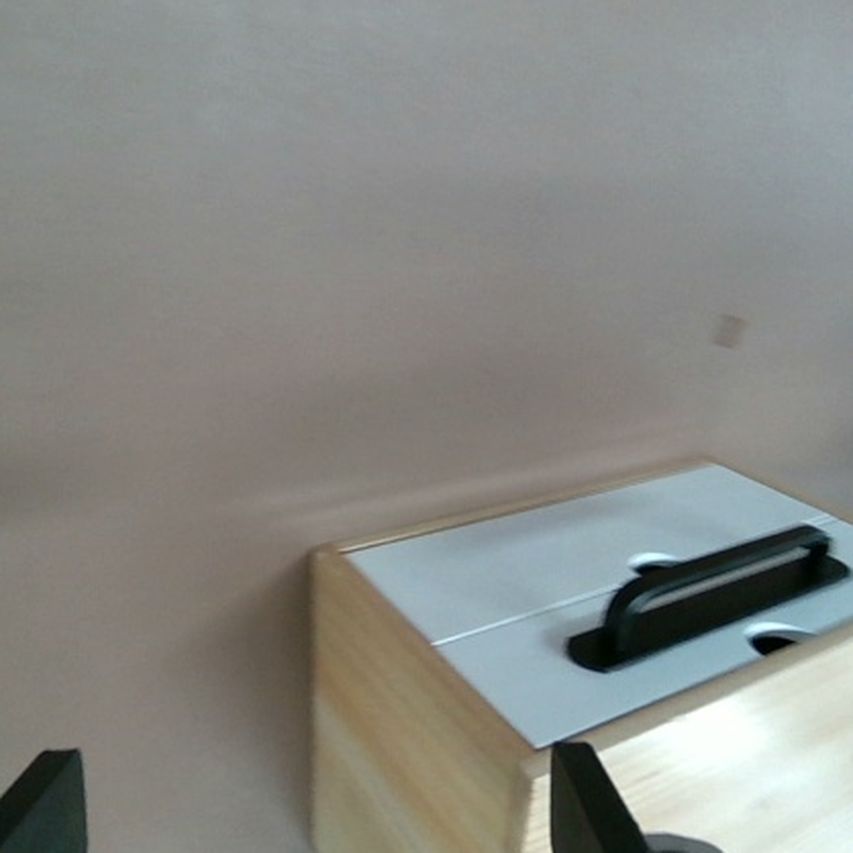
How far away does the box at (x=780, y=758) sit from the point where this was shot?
16 in.
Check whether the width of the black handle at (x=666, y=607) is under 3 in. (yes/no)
yes
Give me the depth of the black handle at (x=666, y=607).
Roughly 15 in.
